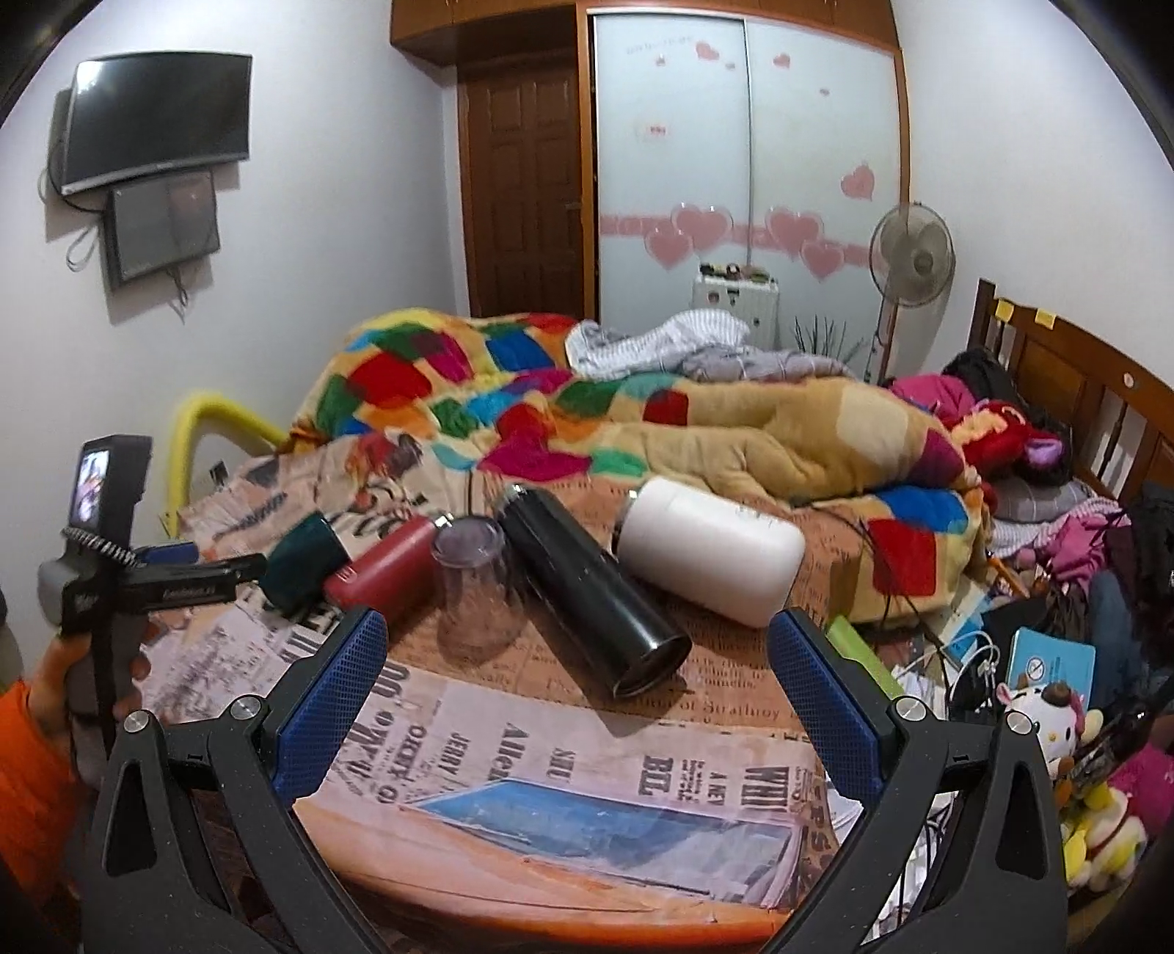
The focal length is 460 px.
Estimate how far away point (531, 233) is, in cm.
249.9
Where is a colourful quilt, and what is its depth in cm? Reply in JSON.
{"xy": [587, 411], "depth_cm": 83.1}
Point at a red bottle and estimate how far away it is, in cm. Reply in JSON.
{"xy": [381, 572], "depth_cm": 32.4}
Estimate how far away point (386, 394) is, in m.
0.783
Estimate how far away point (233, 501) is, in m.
0.628
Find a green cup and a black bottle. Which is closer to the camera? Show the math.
Green cup: pixel (304, 561), depth ≈ 34.6 cm
Black bottle: pixel (594, 587), depth ≈ 29.8 cm
Comparison: 29.8 < 34.6
Closer to the camera: black bottle
